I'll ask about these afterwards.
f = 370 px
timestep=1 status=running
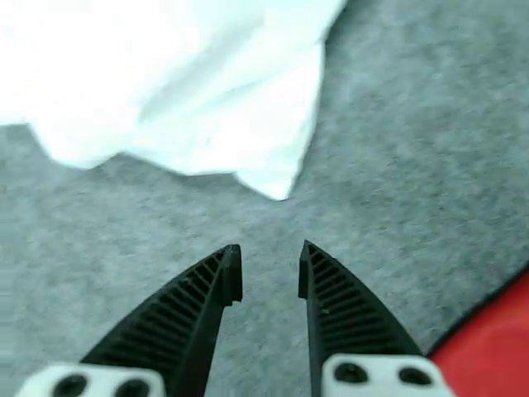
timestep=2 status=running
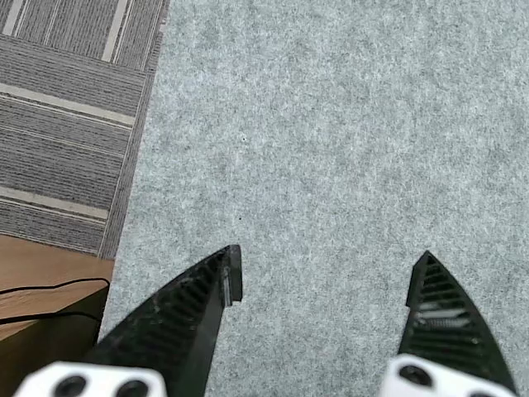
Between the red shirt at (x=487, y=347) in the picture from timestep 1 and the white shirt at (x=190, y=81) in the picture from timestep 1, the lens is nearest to the white shirt.
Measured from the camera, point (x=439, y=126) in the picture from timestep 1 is 18.0 cm away.
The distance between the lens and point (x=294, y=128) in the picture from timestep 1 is 15.1 cm.
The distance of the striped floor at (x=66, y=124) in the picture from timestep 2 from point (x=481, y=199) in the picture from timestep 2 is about 94.3 cm.
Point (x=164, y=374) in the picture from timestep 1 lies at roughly 7.8 cm from the camera.
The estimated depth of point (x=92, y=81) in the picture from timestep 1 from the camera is 13.0 cm.
